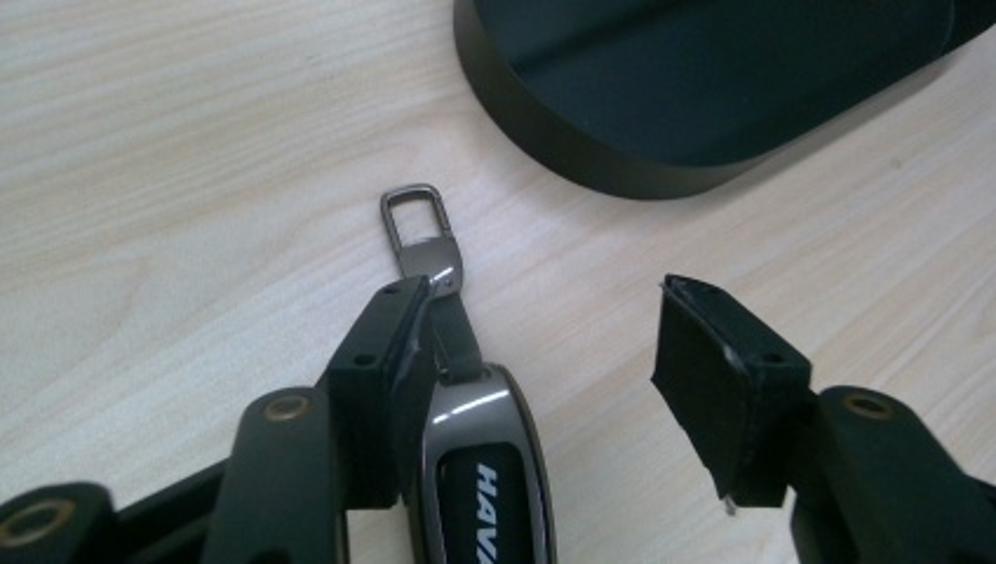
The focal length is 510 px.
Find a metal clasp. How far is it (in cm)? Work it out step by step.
Position in the image: (431, 257)
Endpoints: (396, 251), (449, 232)
Span in pixels = √((449 - 396)² + (251 - 232)²) = 56 px
Real span ≈ 1.9 cm
Distance = focal length · real span / span in pixels = 510 · 1.9 / 56 = 17.3 cm
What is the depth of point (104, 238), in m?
0.156
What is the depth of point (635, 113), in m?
0.211
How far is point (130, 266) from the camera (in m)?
0.155
